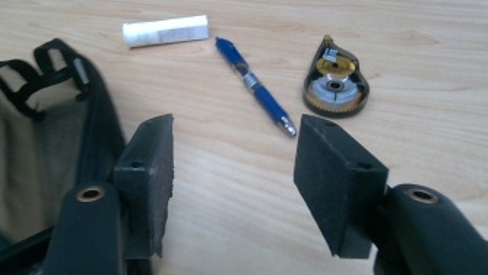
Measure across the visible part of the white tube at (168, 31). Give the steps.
Actual size ≈ 8.9 cm
Endpoints: (124, 36), (208, 27)
Size in the image = √((208 − 124)² + (36 − 27)²) = 84 px
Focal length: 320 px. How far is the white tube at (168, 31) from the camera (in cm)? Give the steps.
Distance from the camera = focal length × actual size / size in the image = 320 × 8.9 / 84 = 33.9 cm
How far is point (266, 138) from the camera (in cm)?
24.0
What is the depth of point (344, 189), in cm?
7.5
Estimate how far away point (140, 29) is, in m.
0.332
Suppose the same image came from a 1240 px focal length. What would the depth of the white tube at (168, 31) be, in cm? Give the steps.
Distance from the camera = focal length × actual size / size in the image = 1240 × 8.9 / 84 = 131.4 cm
